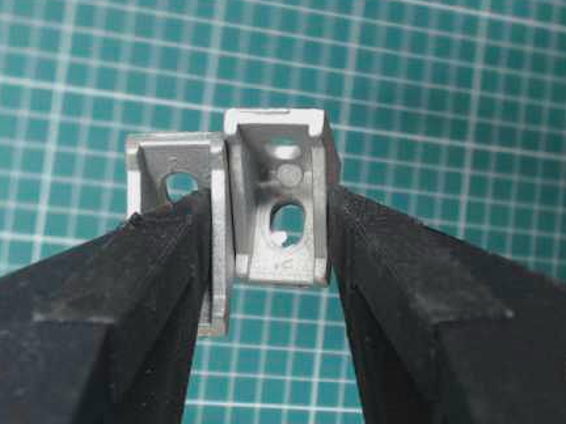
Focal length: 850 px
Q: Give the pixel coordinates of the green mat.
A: (x=471, y=1)
